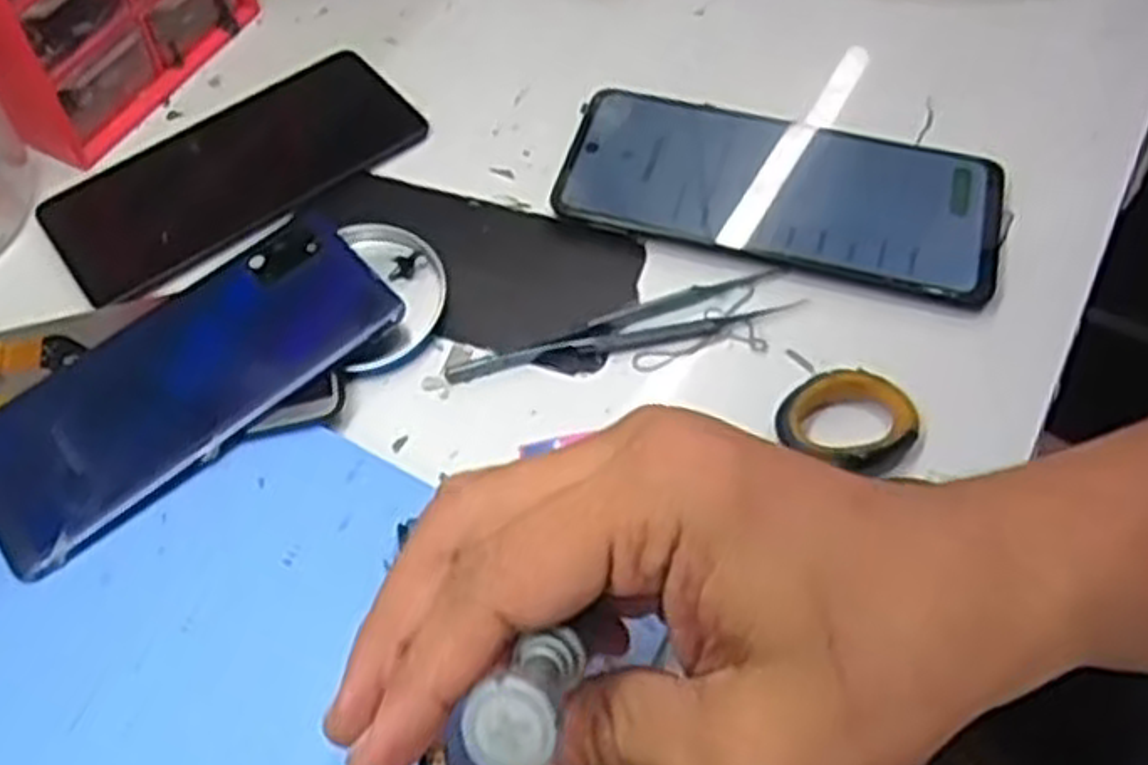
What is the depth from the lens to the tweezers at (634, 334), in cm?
40.9
